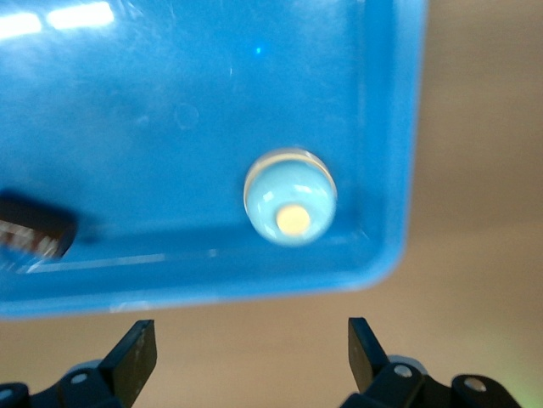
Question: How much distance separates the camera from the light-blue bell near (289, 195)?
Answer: 0.200 m.

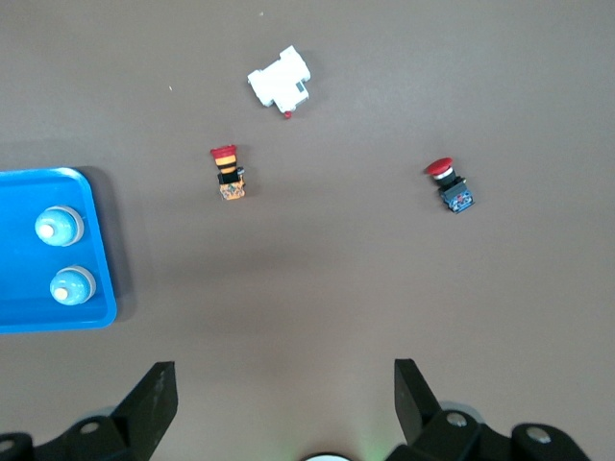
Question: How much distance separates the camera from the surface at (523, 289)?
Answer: 0.600 m.

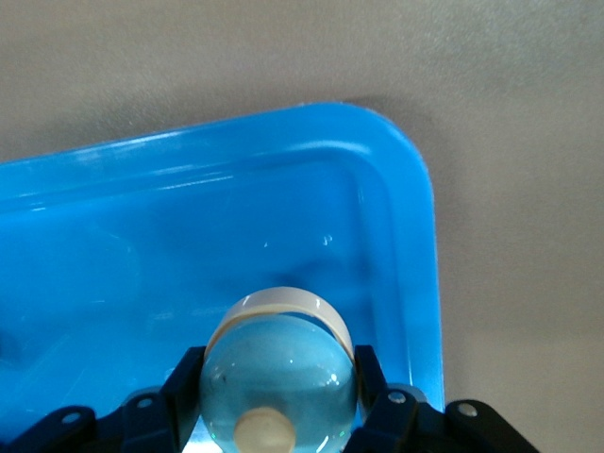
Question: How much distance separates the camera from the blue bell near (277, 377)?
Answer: 0.112 m.

